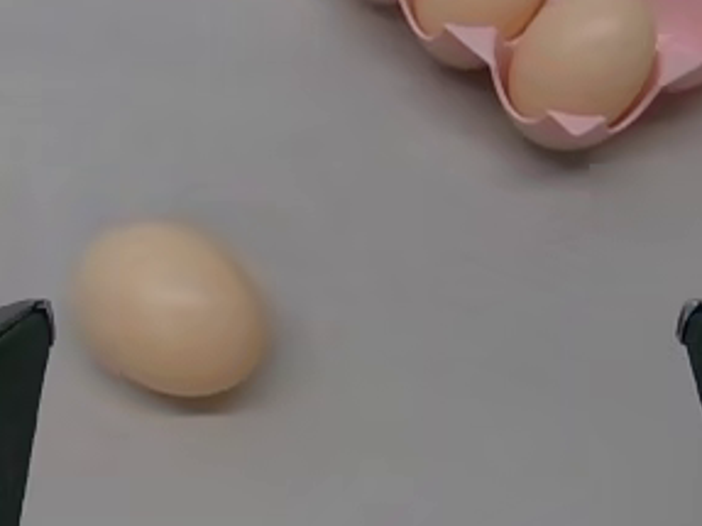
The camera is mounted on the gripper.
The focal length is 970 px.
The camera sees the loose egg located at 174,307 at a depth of twenty-one centimetres.
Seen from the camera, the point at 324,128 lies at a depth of twenty-nine centimetres.
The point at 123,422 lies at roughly twenty-two centimetres from the camera.
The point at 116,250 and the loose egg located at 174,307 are two centimetres apart.
